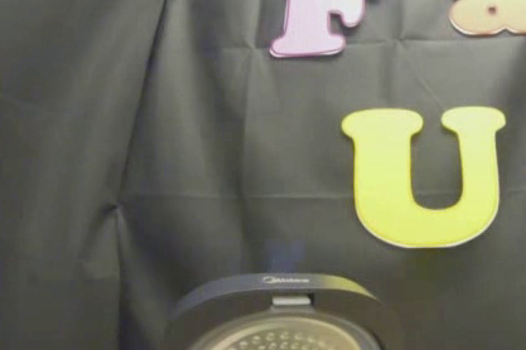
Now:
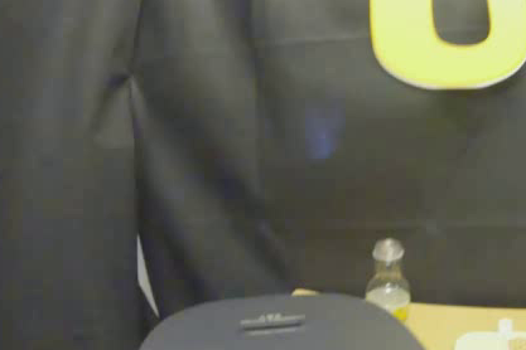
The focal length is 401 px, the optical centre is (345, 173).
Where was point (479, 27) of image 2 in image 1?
[453, 190]
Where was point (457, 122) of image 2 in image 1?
[429, 274]
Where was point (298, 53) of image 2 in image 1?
[284, 204]
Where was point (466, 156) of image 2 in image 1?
[436, 304]
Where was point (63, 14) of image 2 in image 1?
[60, 130]
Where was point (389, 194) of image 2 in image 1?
hidden
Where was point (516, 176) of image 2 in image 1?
[481, 319]
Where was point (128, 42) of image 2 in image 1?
[117, 167]
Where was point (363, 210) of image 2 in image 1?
hidden
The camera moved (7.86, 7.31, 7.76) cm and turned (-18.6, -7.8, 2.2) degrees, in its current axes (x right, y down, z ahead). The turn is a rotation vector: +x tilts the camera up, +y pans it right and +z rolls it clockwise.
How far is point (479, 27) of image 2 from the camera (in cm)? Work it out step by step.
Same point in image 1: (453, 190)
Lens distortion: too large to triangulate
Depth ≈ 68.0 cm
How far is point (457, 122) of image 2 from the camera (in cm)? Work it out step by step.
Same point in image 1: (429, 274)
Lens distortion: too large to triangulate
Depth ≈ 70.4 cm
